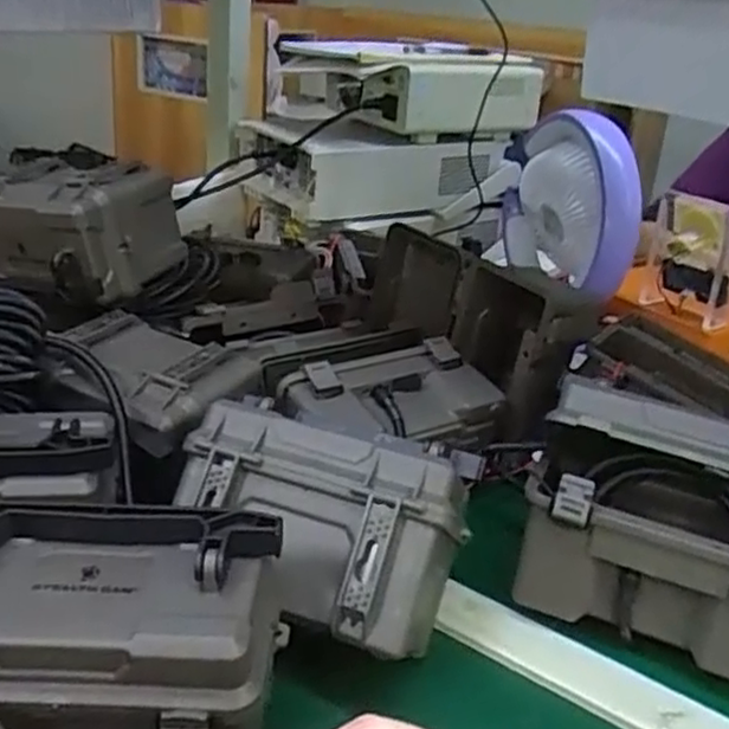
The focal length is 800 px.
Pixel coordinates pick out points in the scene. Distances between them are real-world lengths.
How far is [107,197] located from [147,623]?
1.292ft

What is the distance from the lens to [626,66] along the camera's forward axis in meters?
0.754

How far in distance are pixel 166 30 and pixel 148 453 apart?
78.15 inches

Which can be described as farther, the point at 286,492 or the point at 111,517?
the point at 286,492

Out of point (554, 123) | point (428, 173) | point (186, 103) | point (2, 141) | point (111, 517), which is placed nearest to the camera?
point (111, 517)

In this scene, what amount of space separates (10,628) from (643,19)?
0.697m

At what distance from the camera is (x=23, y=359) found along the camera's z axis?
53.5 cm

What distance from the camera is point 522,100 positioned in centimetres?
103.8

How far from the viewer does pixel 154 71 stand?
2447 mm

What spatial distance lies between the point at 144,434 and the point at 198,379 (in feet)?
0.199

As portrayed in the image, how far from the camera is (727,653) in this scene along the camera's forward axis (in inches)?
19.12

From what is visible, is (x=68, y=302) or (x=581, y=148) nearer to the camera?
(x=68, y=302)

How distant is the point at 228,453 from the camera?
482 millimetres

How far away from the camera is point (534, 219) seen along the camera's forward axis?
0.965 m

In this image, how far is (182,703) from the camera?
0.358m

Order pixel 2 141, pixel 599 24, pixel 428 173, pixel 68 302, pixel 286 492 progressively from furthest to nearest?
pixel 2 141, pixel 428 173, pixel 599 24, pixel 68 302, pixel 286 492

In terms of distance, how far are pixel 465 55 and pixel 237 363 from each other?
603 millimetres

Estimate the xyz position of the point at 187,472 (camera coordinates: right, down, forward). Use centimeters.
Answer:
(-10.7, 6.5, 49.0)

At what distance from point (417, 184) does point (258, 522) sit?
28.51 inches

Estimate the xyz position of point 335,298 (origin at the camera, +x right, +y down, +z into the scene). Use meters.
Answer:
(-0.028, -0.064, 0.778)

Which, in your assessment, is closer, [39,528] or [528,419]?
[39,528]

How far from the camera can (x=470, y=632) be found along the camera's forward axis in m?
0.523

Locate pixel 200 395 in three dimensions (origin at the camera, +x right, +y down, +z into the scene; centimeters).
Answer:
(-11.5, 2.2, 56.7)
